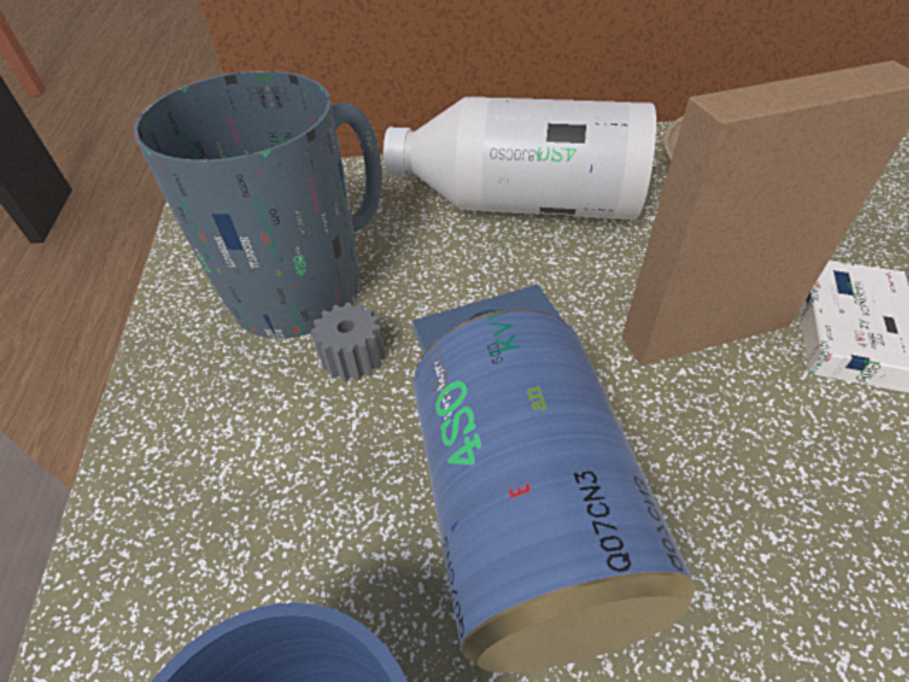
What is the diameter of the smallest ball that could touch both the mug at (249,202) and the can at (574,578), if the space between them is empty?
0.086 metres
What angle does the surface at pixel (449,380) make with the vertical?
49 degrees
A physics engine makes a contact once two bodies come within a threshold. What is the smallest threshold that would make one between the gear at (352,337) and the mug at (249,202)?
0.009 metres
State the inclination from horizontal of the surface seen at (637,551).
22 degrees
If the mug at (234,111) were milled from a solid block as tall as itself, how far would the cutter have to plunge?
0.105 metres
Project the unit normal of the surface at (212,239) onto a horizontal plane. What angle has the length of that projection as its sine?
89 degrees
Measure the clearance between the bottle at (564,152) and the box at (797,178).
0.071 metres
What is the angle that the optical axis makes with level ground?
48 degrees
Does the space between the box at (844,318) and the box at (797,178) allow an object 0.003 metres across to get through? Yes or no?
yes
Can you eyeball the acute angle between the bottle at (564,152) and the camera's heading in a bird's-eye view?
79 degrees
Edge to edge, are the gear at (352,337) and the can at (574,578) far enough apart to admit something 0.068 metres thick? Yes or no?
no
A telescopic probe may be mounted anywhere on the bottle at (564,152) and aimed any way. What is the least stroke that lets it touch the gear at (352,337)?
0.104 metres
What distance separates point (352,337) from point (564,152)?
0.163 metres
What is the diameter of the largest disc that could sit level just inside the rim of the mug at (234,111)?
0.083 metres
